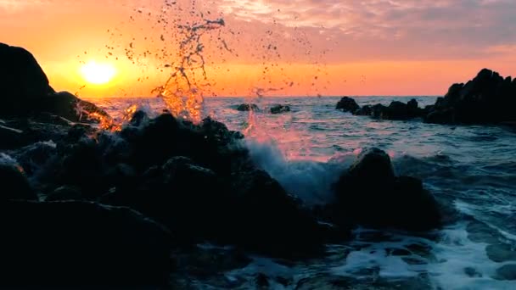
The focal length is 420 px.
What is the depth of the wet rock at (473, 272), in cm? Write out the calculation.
Edge pixels: (464, 272), (481, 273)
Physical span ≈ 21.1 cm
Span in the image = √((481 − 464)² + (273 − 272)²) = 17 px
Distance from the camera = focal length × physical span ÷ span in the image = 420 × 21.1 ÷ 17 = 521.3 cm
